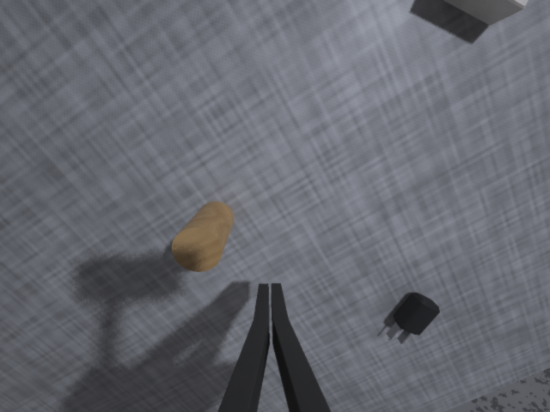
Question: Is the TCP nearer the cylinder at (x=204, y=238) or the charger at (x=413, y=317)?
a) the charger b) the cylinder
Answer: b

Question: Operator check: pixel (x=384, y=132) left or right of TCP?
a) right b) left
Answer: a

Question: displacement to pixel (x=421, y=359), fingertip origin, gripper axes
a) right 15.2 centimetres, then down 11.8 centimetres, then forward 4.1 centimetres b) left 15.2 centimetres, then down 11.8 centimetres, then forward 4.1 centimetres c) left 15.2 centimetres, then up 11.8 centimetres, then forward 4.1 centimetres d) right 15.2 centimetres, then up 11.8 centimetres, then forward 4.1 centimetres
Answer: a

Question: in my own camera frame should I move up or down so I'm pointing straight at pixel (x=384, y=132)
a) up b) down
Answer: a

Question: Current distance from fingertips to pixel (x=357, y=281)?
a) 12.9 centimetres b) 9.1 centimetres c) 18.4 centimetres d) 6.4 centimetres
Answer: b

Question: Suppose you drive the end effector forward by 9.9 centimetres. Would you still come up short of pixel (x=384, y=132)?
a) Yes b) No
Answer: b

